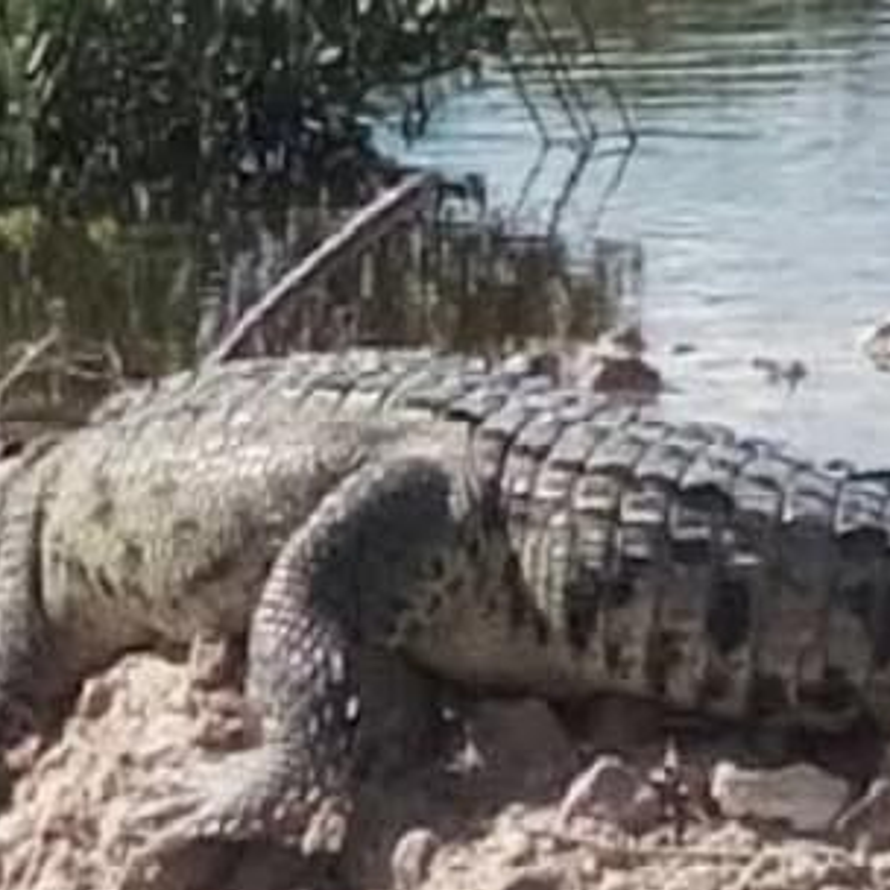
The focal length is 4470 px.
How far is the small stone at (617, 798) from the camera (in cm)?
729.7
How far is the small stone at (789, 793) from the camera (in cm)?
725.0
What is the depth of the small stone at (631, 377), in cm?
1257.8
